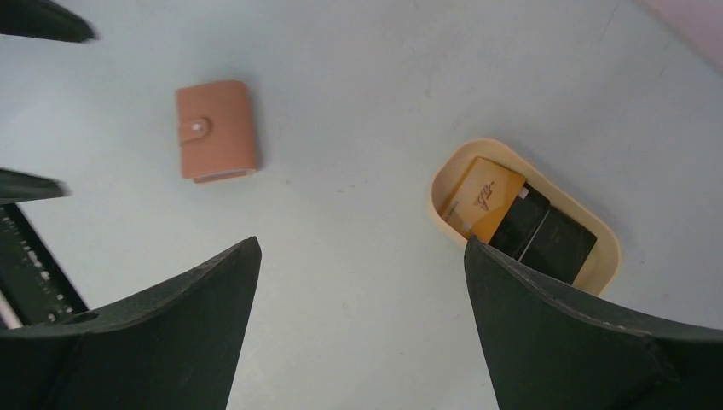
Query: Which side of the beige oval tray at pixel (598, 271) are the gripper jaws on in the image, right or left?
Result: left
Query: Is the card holder at pixel (216, 140) to the left or right of the beige oval tray at pixel (598, 271) in the image?
Result: left
Query: Regarding the picture, is the beige oval tray at pixel (598, 271) down or up from the card holder at pixel (216, 140)?
Result: down
